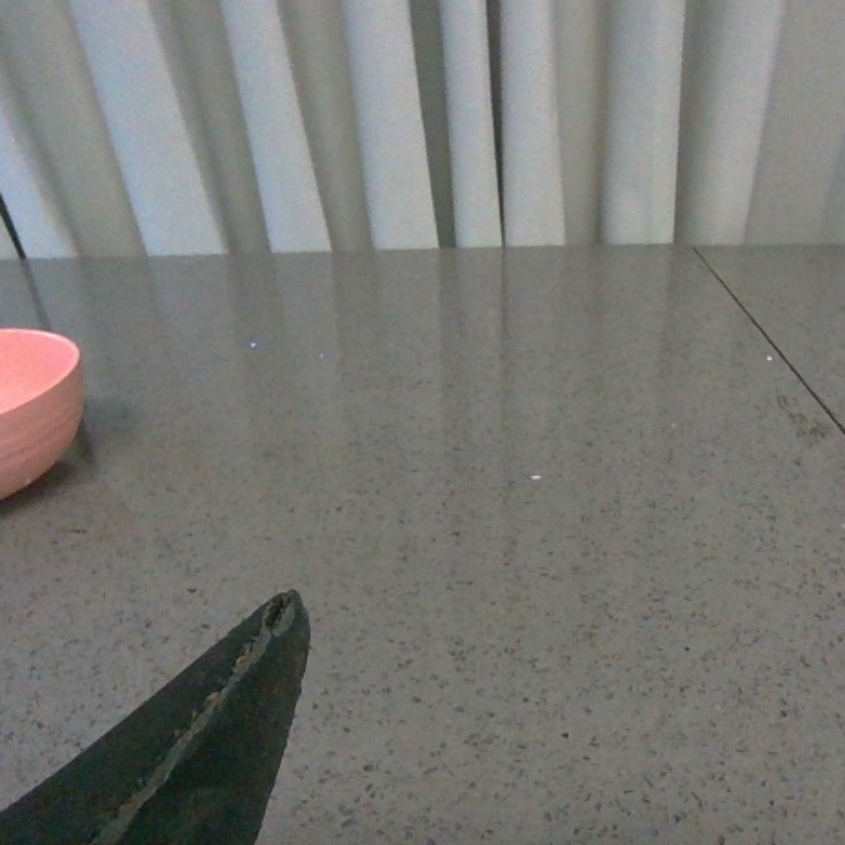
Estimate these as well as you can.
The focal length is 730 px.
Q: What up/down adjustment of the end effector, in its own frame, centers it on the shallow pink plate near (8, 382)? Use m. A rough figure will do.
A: Go 0.09 m down.
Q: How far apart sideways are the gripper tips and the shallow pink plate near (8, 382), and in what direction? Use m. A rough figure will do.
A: It's 0.28 m to the left.
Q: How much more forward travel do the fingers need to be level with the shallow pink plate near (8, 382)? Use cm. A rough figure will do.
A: Approximately 27 cm.
